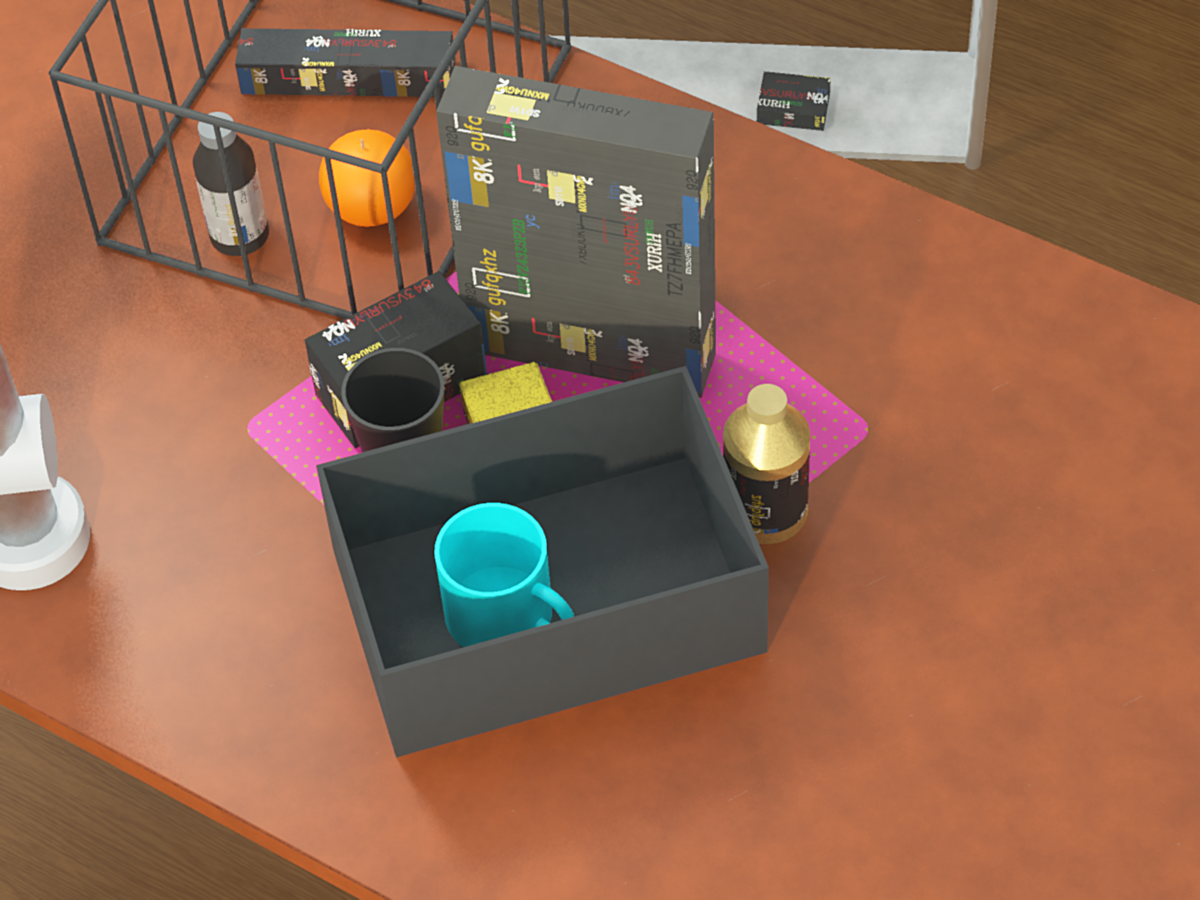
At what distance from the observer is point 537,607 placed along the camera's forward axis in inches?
87.29

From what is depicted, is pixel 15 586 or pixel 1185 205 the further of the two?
pixel 1185 205

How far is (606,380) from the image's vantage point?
240.3 cm

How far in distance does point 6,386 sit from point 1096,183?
6.395 ft

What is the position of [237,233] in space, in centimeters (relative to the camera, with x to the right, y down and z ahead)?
(-30.4, -18.2, 241.1)

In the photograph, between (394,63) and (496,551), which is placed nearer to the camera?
(496,551)

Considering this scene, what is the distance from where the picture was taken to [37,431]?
2.19 metres

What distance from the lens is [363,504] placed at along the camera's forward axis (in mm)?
2267

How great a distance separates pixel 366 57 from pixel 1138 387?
2.449 feet

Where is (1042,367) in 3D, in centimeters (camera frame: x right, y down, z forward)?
(36.9, -6.9, 239.4)

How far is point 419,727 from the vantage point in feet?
7.14

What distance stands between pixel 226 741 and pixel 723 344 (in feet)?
1.78

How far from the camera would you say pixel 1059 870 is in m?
2.12

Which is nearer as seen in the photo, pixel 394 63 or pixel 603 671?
pixel 603 671

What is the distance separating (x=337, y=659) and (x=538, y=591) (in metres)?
0.18

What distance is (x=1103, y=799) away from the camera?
7.071ft

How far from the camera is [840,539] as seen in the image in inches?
90.59
